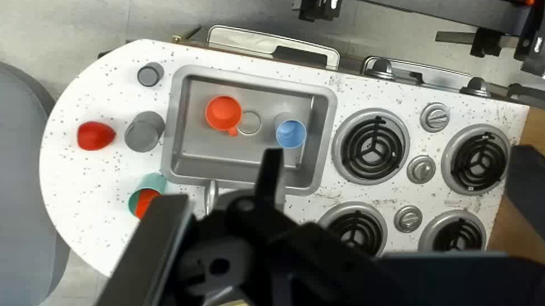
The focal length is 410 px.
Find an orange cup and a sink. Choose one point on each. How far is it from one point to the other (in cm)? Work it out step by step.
Orange cup: pixel (223, 113), depth: about 64.3 cm
Sink: pixel (220, 167), depth: about 67.7 cm
Difference in the image plane: about 9.0 cm
Depth difference = 67.7 - 64.3 = 3.4 cm
Distance = sqrt(difference in the image plane^2 + depth difference^2) = sqrt(9.0^2 + 3.4^2) = 9.6 cm
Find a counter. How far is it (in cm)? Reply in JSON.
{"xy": [88, 181], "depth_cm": 61.2}
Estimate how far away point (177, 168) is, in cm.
63.5
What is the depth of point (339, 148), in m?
0.650
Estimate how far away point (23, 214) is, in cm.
68.5
